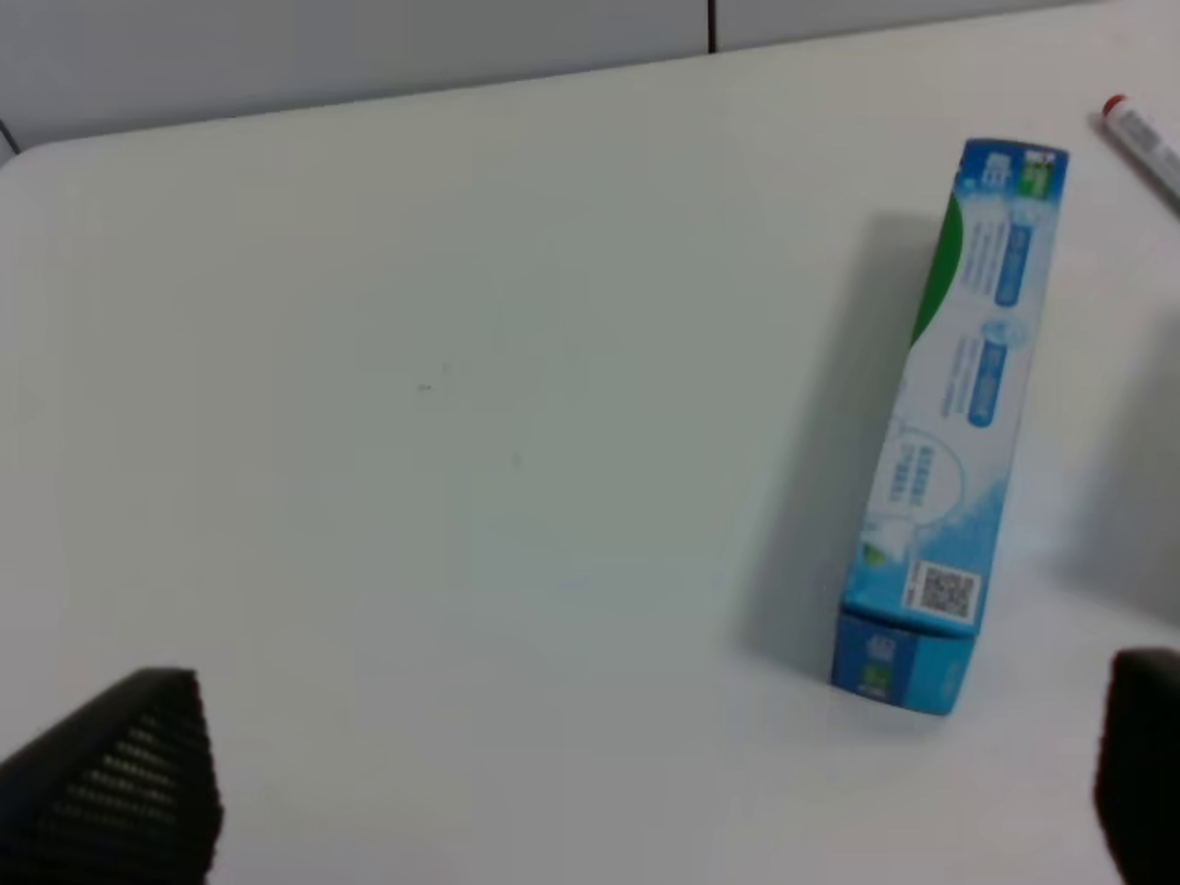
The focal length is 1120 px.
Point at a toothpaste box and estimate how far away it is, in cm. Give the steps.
Pixel: (950, 423)
Edges: (893, 410), (1017, 435)
Apparent size = sqrt((1017 - 893)^2 + (435 - 410)^2) = 126 px
Actual size: about 4.0 cm
Distance from the camera = focal length * actual size / apparent size = 1120 * 4.0 / 126 = 35.6 cm
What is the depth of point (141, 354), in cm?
51.6
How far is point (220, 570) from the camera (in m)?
0.43
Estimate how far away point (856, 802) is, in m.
0.35
